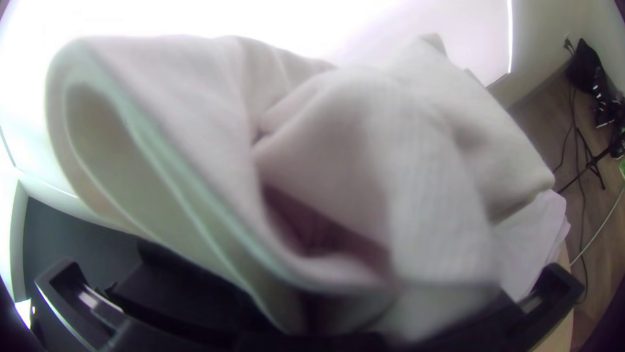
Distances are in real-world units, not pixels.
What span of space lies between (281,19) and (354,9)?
0.480 ft

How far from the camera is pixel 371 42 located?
448 mm

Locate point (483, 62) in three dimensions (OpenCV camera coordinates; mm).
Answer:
(558, -286, 533)

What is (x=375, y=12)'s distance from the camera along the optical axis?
386mm

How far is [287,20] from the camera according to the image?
38.8cm

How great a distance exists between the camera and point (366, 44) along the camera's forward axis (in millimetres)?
451

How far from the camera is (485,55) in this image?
20.01 inches

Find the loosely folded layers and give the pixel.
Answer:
(364, 150)

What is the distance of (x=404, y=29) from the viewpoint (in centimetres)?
42.4

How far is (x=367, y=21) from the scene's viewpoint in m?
0.403

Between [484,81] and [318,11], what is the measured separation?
67.2cm

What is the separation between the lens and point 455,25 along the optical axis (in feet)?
1.361

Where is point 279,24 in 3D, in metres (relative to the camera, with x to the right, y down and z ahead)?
(-0.067, -0.249, 0.394)
